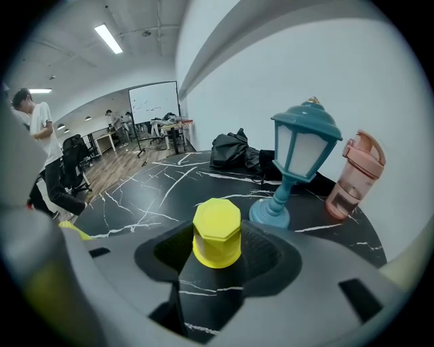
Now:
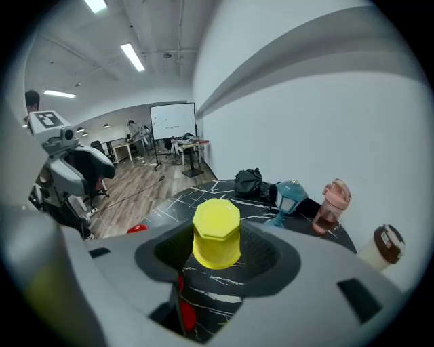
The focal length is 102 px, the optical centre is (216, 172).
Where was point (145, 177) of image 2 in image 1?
[128, 166]
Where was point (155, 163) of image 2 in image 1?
[138, 150]
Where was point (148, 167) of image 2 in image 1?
[131, 155]
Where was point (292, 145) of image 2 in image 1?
[287, 103]
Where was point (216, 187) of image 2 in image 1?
[186, 159]
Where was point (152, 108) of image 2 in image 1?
[130, 91]
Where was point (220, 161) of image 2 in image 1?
[204, 141]
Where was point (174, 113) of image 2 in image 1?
[155, 94]
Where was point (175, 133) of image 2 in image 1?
[157, 115]
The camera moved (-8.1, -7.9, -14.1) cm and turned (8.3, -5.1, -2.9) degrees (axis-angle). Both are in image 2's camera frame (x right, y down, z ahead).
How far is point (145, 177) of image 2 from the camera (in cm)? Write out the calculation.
Same point in image 1: (128, 166)
Lens distortion: too large to triangulate
Depth ≈ 219.4 cm
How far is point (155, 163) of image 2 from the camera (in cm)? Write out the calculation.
Same point in image 1: (138, 150)
Lens distortion: too large to triangulate
Depth ≈ 309.4 cm
